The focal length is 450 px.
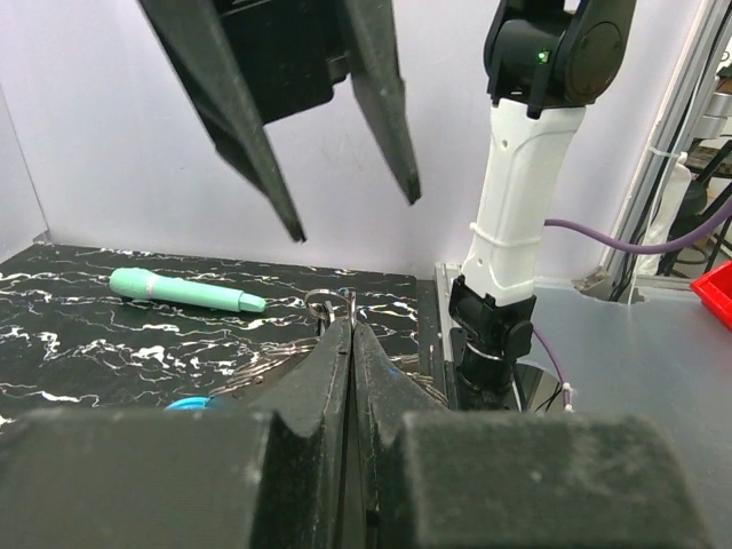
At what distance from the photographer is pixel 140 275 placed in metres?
0.669

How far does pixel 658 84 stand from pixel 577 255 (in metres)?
0.285

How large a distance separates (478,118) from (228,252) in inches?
19.35

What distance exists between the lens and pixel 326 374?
0.318ft

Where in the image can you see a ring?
(326, 300)

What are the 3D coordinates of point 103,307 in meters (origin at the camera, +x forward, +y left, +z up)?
(0.659, 0.377, -0.043)

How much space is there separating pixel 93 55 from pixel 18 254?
36.9 centimetres

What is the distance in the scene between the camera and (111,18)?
0.654m

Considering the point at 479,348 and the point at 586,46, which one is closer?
the point at 586,46

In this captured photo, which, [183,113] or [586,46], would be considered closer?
[586,46]

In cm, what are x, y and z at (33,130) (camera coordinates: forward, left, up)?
(75.7, 55.4, 25.2)

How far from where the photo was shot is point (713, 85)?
590 mm

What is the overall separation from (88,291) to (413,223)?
1.751ft

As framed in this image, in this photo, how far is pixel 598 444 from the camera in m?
0.032

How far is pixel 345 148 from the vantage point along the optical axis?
2.340ft

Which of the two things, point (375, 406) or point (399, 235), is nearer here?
point (375, 406)

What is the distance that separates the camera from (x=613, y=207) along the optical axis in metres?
0.727

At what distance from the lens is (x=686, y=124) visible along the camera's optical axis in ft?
2.024
